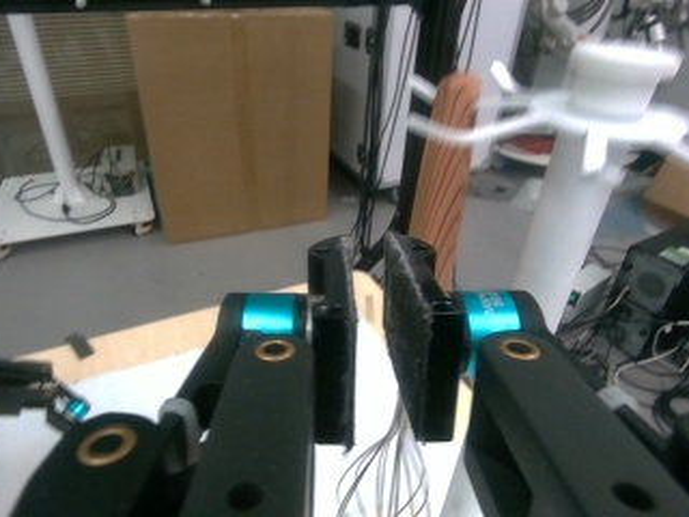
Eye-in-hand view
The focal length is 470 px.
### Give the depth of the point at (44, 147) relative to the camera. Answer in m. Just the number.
2.25

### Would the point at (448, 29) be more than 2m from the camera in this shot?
No.

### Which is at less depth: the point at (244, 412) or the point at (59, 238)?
point at (244, 412)

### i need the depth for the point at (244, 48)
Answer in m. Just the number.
1.67

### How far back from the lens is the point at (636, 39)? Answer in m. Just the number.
2.58

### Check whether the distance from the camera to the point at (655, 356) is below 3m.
Yes.

